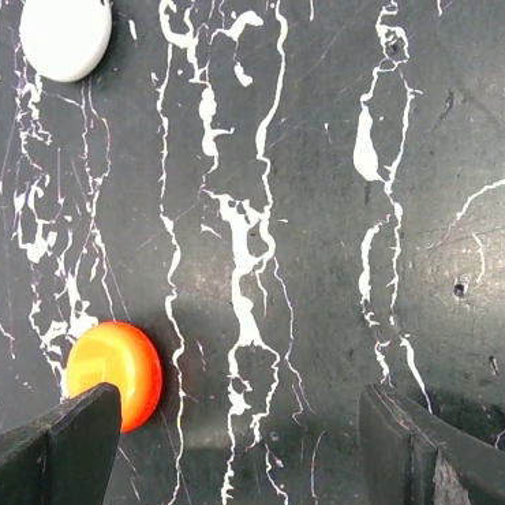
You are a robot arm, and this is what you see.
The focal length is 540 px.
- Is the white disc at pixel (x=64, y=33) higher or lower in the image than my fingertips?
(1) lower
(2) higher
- 2
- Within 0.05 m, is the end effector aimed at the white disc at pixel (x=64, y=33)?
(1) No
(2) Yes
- 1
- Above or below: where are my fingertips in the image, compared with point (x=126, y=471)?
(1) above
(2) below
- 1
